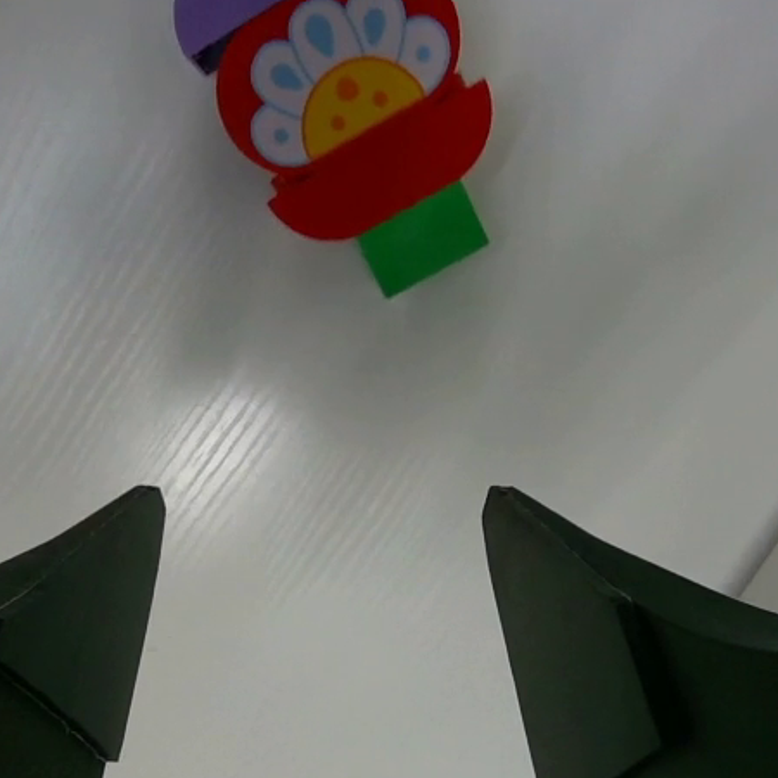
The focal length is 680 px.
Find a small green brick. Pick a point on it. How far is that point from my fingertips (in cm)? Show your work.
Where the fingertips would meet: at (319, 510), depth ≈ 14.9 cm
Small green brick: at (436, 230), depth ≈ 18.0 cm
Forward = object depth - fingertip depth = 18.0 - 14.9 = 3.1 cm
Right of the fingertips ≈ 3.0 cm
Down from the fingertips ≈ -6.9 cm
Straight-line distance = √(forward² + right² + down²) = √(3.1² + 3.0² + (-6.9)²) = 8.1 cm
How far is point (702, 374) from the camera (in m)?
0.23
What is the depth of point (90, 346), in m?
0.22
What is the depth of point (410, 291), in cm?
21.5
